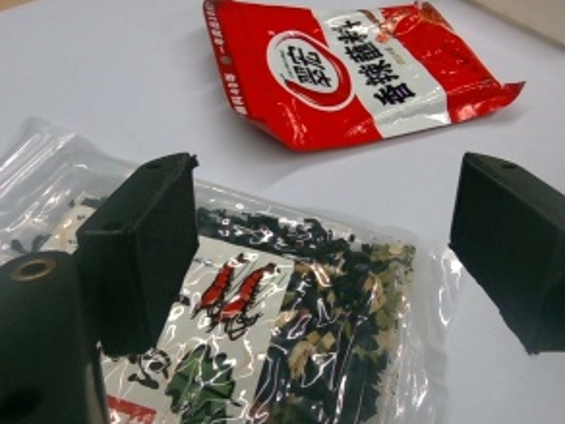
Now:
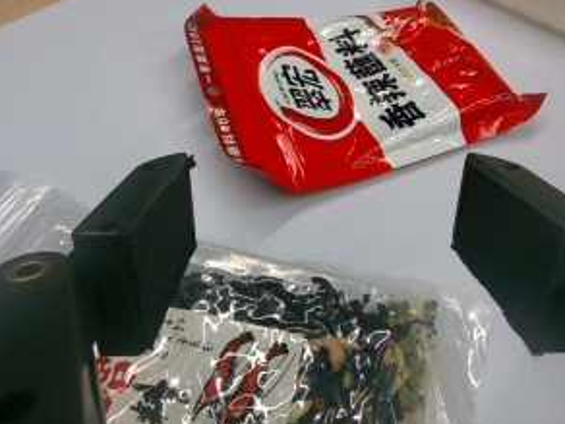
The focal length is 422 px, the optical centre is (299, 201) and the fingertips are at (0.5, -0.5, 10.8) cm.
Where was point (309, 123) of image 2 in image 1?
[310, 95]
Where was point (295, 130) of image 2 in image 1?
[297, 100]
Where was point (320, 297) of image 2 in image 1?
[311, 233]
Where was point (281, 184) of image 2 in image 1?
[284, 143]
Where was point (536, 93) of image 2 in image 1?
[517, 82]
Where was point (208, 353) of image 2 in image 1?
[208, 268]
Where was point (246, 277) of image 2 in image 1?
[246, 213]
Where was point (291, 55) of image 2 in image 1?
[296, 38]
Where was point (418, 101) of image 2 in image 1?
[410, 83]
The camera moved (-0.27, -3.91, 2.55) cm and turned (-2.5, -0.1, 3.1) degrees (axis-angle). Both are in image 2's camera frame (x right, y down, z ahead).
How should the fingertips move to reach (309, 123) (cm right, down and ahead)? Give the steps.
In image 1: (310, 95)
Lens distortion: small
With the camera's turn undone = (310, 95) rotated by (2.5, 0.1, -3.1) degrees = (305, 75)
Shift in y = 75 - 123 = -48 px
Pixels from centre = 75 - 201 = -126 px
Depth = (focal length × move down - pixels from centre × move ahead) / shift = (422 × (-3.91) - (-126) × 2.55) / (-48) = (-1650.02 - (-321.3)) / (-48) = -1328.72 / (-48) = 27.7 cm
Right of the camera = (x - centre x) × depth / focal length = (309 - 299) × 27.7 / 422 = 0.7 cm
Down from the camera = (y - centre y) × depth / focal length = (123 - 201) × 27.7 / 422 = -5.1 cm
From the fingertips = (right, down, depth) - fingertips = (0.7, -5.1, 27.7) - (0.5, -0.5, 10.8) = (0.2, -4.6, 16.9) cm
Would the fingertips close on that exact spot? no
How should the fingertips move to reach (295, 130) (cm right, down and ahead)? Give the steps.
In image 1: (297, 100)
Lens distortion: small
With the camera's turn undone = (297, 100) rotated by (2.5, 0.1, -3.1) degrees = (292, 81)
Shift in y = 81 - 130 = -49 px
Pixels from centre = 81 - 201 = -120 px
Depth = (focal length × move down - pixels from centre × move ahead) / shift = (422 × (-3.91) - (-120) × 2.55) / (-49) = (-1650.02 - (-306)) / (-49) = -1344.02 / (-49) = 27.4 cm
Right of the camera = (x - centre x) × depth / focal length = (295 - 299) × 27.4 / 422 = -0.3 cm
Down from the camera = (y - centre y) × depth / focal length = (130 - 201) × 27.4 / 422 = -4.6 cm
From the fingertips = (right, down, depth) - fingertips = (-0.3, -4.6, 27.4) - (0.5, -0.5, 10.8) = (-0.8, -4.1, 16.6) cm
Would the fingertips close on that exact spot? no
